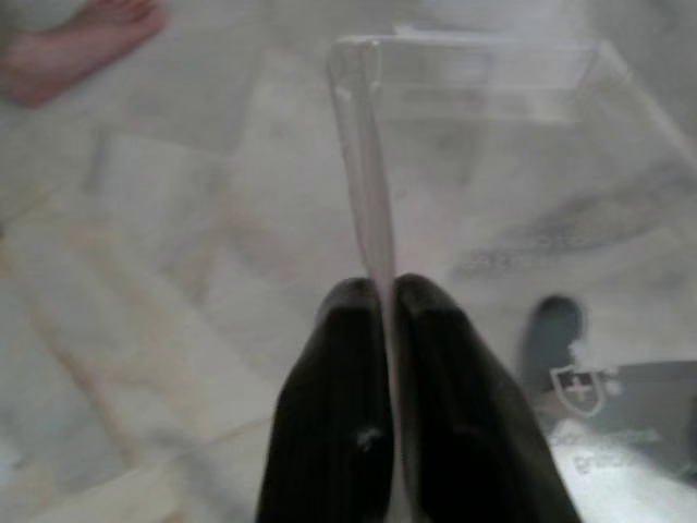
[request] please estimate depth for the point at (x=122, y=420)
I need it in cm. Just the number.
[reply] 63.6
[request] Is the point at (x=24, y=240) or is the point at (x=234, y=350) the farther one from the camera?
[reply] point at (x=24, y=240)
[request] Which is closer: the point at (x=51, y=207), the point at (x=219, y=505)?
[reply] point at (x=219, y=505)
[request] Compute the depth of the point at (x=479, y=351) in camera coordinates. I need it in cm. Just the number.
[reply] 6.9
[request] How far away from the viewer does the point at (x=229, y=258) sit in cm? Just the number.
[reply] 64.2
[request] In three-dimensional space, how far apart are the point at (x=51, y=207) and the point at (x=219, y=505) in cm? Just the number.
[reply] 61.0
[request] Find the distance between the point at (x=24, y=240) and the point at (x=122, y=420). I need it in cm. Just the number.
[reply] 42.2
[request] I'd like to know the distance between the point at (x=234, y=350) and the point at (x=229, y=258). I need it in cm. Just the number.
[reply] 13.2
